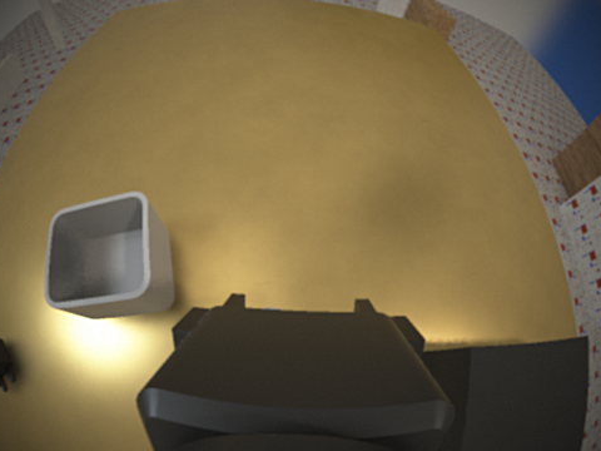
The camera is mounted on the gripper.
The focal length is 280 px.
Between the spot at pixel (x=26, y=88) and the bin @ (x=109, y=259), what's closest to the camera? It's the bin @ (x=109, y=259).
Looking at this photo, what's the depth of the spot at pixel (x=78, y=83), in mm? I'd say 329mm.
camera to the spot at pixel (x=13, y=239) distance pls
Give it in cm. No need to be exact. It's roughly 21cm from the lens.
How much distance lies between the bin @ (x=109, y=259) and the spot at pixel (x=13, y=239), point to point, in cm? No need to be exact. Approximately 17cm.
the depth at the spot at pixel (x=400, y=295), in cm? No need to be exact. I'd say 25cm.
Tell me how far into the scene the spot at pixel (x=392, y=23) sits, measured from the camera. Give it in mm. Maybe 540mm.
